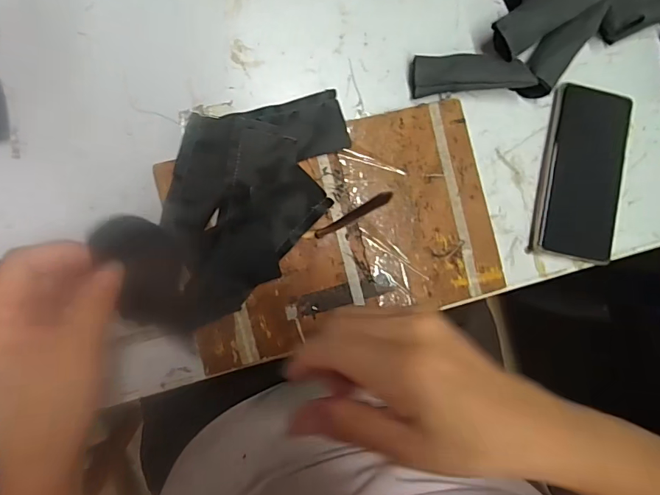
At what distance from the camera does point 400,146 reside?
0.386 metres

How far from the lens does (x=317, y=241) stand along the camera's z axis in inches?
14.71

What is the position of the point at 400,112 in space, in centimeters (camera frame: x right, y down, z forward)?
(6.2, -12.0, 38.7)

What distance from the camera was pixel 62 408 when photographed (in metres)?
0.218

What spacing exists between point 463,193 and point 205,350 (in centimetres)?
26.0

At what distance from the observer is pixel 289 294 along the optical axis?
36.9 cm

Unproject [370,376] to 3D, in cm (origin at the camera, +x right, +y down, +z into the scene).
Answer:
(1.7, 5.4, 19.0)

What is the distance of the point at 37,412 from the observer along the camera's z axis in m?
0.212

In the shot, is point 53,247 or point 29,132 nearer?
point 53,247

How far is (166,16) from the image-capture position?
0.364m

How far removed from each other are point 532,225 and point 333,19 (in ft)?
0.858

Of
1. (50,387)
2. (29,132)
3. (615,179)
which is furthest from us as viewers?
(615,179)

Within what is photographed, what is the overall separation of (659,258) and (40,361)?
716 millimetres

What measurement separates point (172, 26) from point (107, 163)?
0.129 metres

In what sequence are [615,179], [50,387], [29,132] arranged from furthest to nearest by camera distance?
[615,179], [29,132], [50,387]

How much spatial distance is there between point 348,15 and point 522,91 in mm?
177

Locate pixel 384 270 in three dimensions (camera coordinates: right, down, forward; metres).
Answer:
(0.047, 0.020, 0.382)

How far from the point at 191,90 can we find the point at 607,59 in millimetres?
398

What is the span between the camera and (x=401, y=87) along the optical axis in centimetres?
39.4

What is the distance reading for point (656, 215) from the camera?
1.416ft

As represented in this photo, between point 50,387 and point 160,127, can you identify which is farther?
point 160,127

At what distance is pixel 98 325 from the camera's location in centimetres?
23.1
